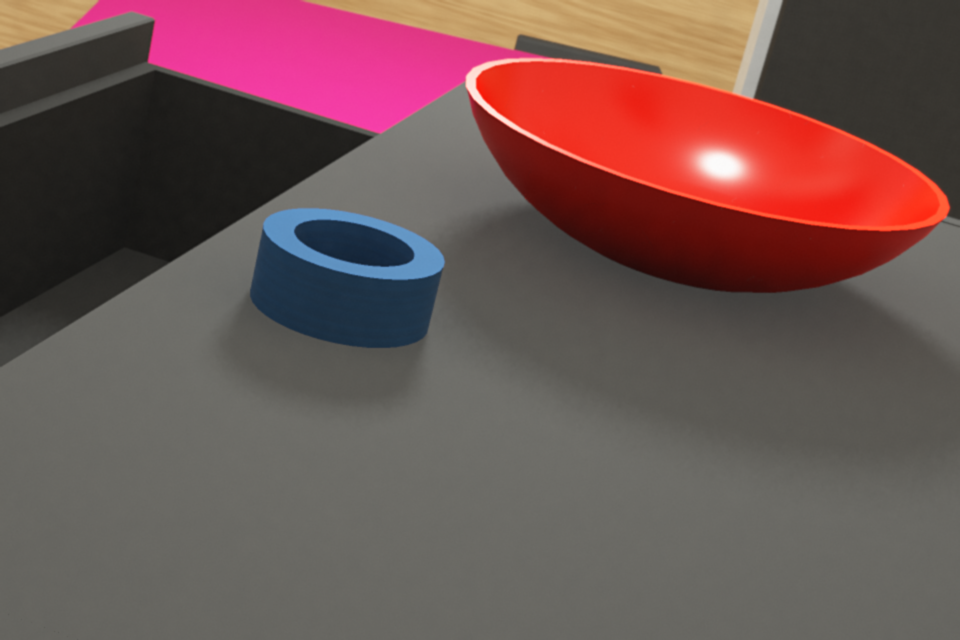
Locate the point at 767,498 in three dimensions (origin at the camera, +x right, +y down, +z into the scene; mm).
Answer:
(68, 42, 419)

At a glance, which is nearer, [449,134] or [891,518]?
[891,518]

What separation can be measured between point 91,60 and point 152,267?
102 mm

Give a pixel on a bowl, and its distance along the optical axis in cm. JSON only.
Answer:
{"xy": [701, 163], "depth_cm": 63.9}

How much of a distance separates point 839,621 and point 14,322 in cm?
41.4

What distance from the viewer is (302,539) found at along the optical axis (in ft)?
1.144

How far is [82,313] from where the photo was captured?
712mm

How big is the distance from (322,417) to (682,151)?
0.275 metres

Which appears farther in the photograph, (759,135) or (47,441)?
(759,135)

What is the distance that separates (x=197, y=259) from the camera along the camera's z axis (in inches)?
18.76

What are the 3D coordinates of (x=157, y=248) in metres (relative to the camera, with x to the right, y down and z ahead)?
(-0.143, -0.032, 0.787)

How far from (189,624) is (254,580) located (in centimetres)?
2.1

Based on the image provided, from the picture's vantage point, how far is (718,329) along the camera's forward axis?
0.523m

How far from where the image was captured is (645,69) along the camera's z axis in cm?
272.4

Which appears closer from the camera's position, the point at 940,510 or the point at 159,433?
the point at 159,433

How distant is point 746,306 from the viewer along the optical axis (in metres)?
0.550

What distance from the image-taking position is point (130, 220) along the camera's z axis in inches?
30.94

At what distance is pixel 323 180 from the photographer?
0.568m
